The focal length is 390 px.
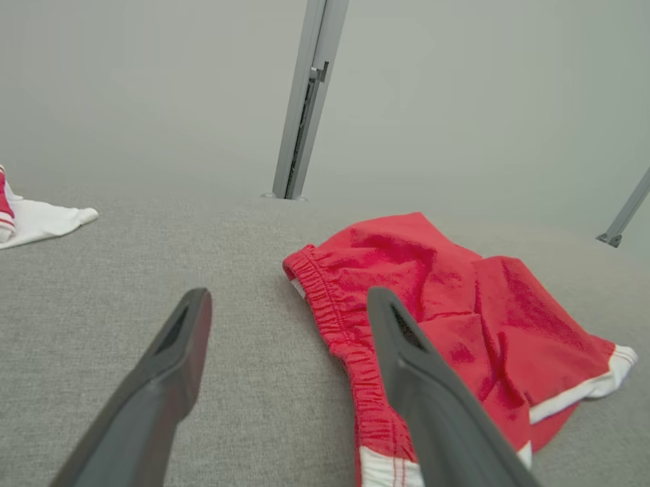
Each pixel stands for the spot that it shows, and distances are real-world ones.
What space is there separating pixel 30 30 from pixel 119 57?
0.132 meters

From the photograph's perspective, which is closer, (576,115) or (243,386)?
(243,386)

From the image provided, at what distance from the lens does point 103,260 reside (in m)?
0.277

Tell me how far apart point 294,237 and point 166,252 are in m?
0.123

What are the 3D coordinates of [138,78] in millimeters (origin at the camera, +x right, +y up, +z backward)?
(-321, 284, -667)

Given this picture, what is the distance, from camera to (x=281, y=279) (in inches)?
12.14

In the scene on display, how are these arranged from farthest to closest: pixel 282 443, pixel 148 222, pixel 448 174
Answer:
pixel 448 174, pixel 148 222, pixel 282 443

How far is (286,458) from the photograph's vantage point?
0.602ft

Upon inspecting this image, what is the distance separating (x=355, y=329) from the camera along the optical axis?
25.5 centimetres

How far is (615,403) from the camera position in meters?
0.282

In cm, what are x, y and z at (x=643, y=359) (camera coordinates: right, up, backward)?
(27.8, -10.1, -34.6)

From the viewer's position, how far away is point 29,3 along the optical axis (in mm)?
570

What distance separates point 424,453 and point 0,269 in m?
0.292

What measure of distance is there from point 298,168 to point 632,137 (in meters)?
0.886

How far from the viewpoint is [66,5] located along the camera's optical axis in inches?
23.12

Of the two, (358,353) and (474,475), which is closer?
(474,475)

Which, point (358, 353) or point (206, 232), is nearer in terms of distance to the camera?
point (358, 353)

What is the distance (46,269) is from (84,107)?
0.530 m

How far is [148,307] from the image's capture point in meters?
0.245

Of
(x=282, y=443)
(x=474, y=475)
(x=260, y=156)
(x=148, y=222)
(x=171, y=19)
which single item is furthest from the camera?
(x=260, y=156)

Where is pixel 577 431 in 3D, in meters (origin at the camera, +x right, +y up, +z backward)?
(0.161, -0.120, -0.249)

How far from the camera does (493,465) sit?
59mm

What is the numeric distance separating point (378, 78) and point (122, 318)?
2.328 feet
